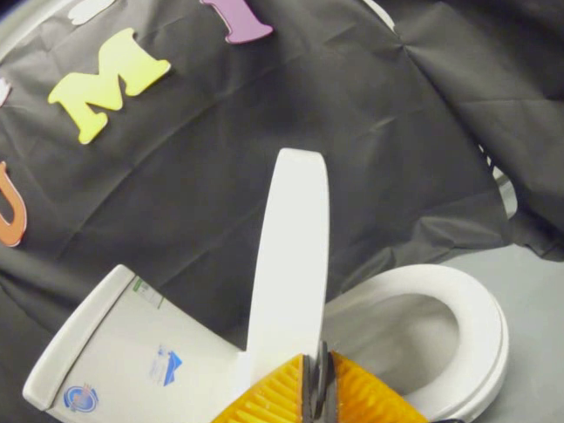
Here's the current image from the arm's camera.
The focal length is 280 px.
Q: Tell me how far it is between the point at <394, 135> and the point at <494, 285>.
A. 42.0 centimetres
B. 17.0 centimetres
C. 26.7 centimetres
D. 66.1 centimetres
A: D.
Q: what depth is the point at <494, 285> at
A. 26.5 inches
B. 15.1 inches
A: A.
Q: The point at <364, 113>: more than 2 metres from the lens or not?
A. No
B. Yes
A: A.
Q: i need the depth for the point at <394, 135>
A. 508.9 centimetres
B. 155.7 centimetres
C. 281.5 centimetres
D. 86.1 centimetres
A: D.
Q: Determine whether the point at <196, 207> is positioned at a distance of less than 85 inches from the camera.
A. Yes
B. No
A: A.
